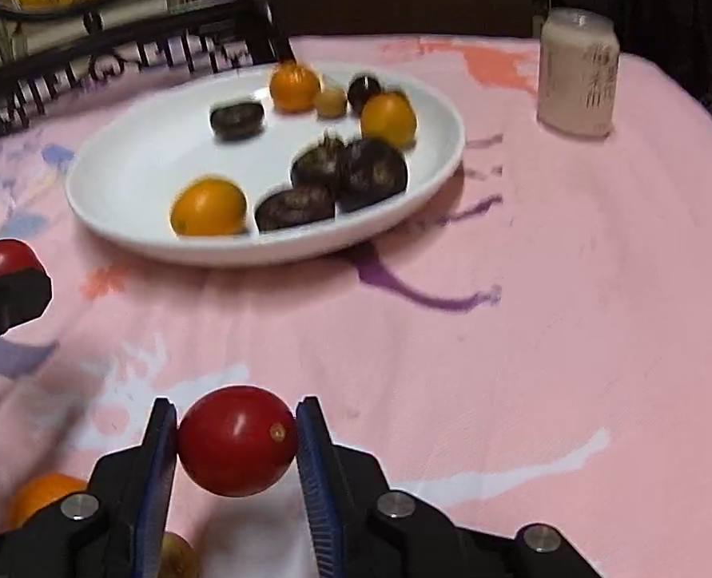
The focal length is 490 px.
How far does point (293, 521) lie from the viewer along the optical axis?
0.147 m

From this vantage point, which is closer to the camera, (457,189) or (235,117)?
(457,189)

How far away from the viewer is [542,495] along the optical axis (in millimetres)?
149

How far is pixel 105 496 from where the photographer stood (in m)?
0.073

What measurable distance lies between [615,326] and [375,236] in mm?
129

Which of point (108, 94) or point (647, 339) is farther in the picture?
point (108, 94)

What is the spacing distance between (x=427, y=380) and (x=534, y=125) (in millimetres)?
259

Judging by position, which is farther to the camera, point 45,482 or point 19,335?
point 19,335

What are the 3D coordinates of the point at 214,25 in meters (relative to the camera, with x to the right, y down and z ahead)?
(-0.129, -0.267, 0.430)

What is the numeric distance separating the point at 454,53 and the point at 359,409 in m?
0.451

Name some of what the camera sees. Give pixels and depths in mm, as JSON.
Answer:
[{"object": "red tomato", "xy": [237, 441], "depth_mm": 104}, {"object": "tablecloth", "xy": [605, 326], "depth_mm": 202}]

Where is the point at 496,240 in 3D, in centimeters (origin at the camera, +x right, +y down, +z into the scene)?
(7.4, -2.4, 24.9)

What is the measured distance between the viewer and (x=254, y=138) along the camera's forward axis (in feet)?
1.129

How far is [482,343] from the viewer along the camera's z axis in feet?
0.658

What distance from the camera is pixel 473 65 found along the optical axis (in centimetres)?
46.3

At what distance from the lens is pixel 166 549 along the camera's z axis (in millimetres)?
122

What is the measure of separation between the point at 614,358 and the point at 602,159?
0.185 meters

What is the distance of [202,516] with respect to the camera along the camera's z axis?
0.147 metres
